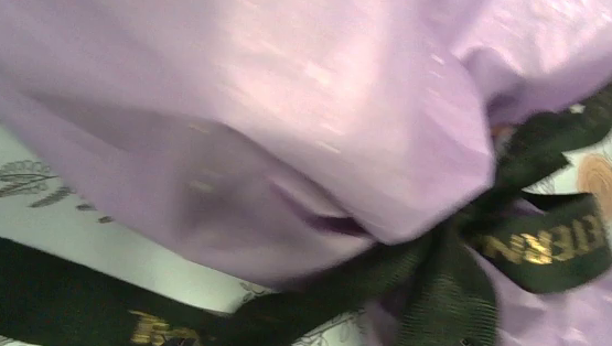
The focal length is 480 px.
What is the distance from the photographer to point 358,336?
0.593 feet

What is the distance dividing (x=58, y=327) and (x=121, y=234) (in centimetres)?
3.2

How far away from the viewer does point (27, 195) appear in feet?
0.46

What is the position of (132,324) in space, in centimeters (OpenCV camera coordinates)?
(-5.3, 4.7, 14.6)

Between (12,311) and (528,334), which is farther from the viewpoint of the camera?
(528,334)

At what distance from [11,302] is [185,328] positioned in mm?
50

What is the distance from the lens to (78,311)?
140mm

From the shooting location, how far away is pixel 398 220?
0.385 ft

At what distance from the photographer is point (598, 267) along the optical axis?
0.16 m

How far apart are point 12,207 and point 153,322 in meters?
0.05

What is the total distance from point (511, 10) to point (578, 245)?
0.260ft

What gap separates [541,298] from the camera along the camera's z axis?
16.3cm

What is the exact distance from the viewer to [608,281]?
0.18 metres

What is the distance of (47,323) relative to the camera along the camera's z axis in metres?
0.14

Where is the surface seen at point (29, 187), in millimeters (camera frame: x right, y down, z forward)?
(-80, 4, 139)

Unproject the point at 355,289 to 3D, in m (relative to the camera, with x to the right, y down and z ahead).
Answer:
(0.014, 0.032, 0.131)

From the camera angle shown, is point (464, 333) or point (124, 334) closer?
point (464, 333)

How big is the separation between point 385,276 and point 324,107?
5.0 centimetres

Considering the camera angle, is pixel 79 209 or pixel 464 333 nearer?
pixel 464 333

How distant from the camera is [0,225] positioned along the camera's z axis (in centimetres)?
13.5

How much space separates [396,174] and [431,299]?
3.5 centimetres
